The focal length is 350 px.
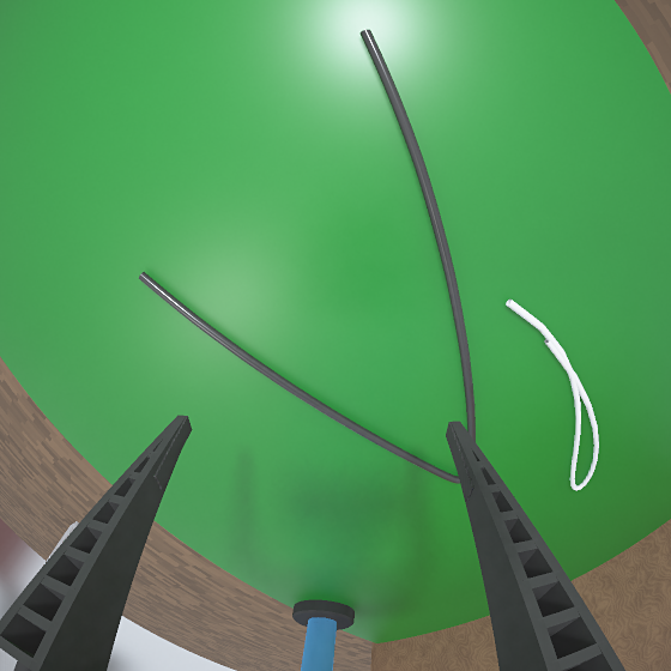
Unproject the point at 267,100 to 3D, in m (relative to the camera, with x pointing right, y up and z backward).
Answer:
(-0.038, 0.134, -0.163)

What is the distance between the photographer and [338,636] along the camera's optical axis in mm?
1861

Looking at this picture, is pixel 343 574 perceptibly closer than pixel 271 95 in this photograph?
No

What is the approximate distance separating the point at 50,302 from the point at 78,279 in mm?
48

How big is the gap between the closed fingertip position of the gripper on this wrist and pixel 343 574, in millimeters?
321

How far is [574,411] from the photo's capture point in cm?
22.7

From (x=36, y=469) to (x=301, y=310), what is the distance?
7.455 ft

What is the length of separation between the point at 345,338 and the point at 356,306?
23 mm

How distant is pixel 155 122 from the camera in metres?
0.169

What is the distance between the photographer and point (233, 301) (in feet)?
0.704

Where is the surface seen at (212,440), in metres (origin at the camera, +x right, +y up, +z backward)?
(-0.102, -0.087, -0.265)

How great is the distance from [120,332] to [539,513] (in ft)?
1.378

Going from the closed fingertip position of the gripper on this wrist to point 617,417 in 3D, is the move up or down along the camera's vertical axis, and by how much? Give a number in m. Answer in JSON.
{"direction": "down", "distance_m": 0.035}

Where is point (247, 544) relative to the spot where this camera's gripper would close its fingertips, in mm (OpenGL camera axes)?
(-90, -196, -197)

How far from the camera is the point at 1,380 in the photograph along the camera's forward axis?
1146 millimetres

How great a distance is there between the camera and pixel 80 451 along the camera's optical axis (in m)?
0.302

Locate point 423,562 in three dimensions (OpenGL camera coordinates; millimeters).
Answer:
(98, -253, -320)

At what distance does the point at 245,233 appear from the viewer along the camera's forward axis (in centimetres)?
19.6

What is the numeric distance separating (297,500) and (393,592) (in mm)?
224

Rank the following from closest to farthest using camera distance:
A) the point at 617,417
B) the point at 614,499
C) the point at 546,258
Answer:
the point at 546,258 → the point at 617,417 → the point at 614,499

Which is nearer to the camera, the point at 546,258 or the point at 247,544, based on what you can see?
the point at 546,258

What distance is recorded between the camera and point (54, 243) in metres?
0.206

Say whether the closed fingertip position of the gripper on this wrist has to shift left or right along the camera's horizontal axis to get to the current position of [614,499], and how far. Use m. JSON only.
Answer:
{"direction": "right", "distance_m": 0.322}

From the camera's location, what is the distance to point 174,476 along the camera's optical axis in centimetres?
29.2

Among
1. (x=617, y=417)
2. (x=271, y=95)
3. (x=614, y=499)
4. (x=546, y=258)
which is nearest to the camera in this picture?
(x=271, y=95)

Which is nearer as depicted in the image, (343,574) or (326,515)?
(326,515)

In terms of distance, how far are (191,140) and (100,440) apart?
0.296m
